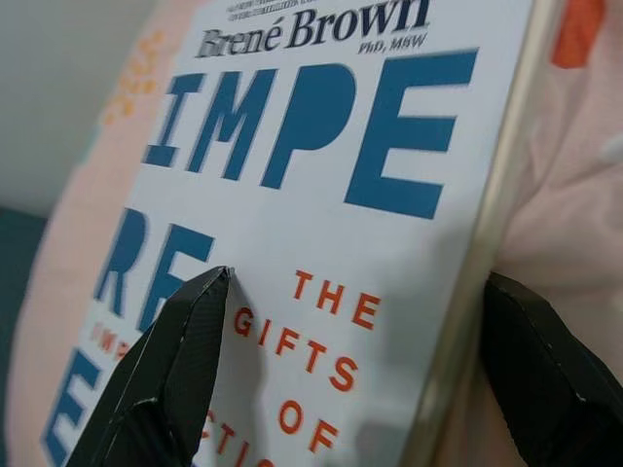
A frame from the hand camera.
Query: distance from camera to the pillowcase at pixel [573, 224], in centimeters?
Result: About 8.8 cm.
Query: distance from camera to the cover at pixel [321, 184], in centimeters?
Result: About 10.8 cm.
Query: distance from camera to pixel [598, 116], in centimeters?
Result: About 9.3 cm.
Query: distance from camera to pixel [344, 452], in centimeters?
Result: About 8.7 cm.
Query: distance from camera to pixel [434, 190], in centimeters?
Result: About 9.0 cm.
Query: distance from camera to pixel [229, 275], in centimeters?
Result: About 11.5 cm.
